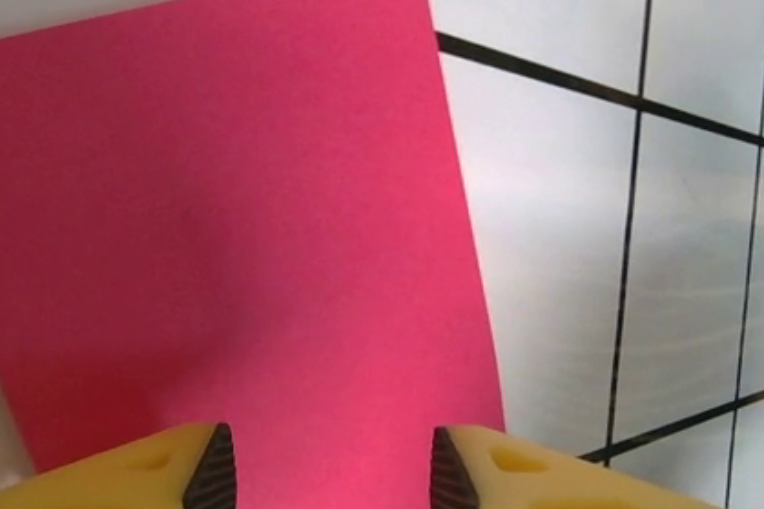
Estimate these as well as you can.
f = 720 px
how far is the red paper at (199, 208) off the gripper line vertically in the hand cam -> up by 21 millimetres
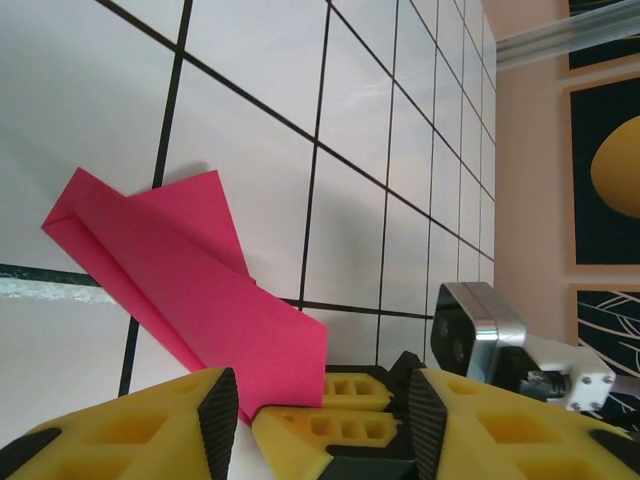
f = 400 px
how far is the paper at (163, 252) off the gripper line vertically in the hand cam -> up by 3 millimetres
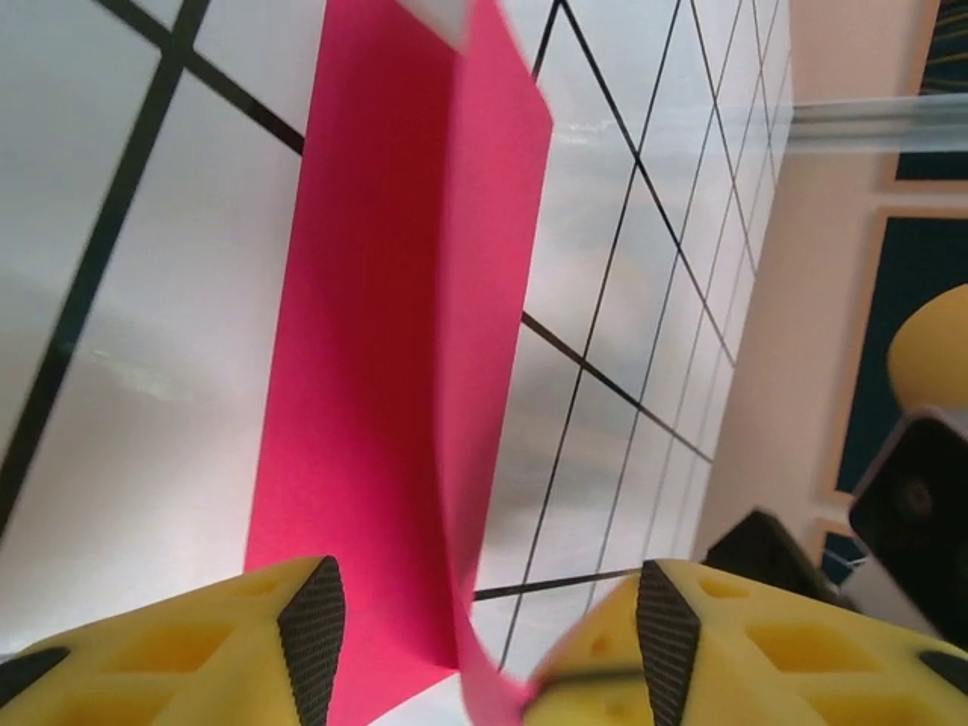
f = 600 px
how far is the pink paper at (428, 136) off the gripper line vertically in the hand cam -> up by 57 millimetres
